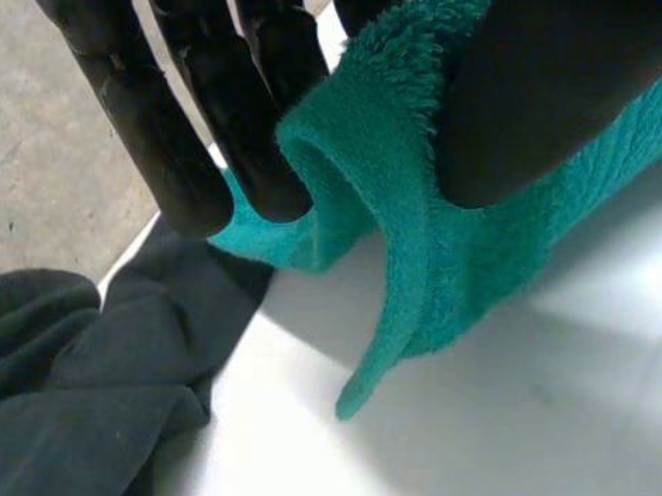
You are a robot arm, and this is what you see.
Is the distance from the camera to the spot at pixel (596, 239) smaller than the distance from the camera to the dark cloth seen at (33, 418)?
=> yes
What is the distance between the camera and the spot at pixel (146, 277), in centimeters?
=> about 31.1 cm
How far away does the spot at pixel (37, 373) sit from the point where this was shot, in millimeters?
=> about 272 mm
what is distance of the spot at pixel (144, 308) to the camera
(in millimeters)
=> about 277 mm
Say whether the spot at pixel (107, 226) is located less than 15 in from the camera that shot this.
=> no
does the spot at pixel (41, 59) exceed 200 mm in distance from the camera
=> yes
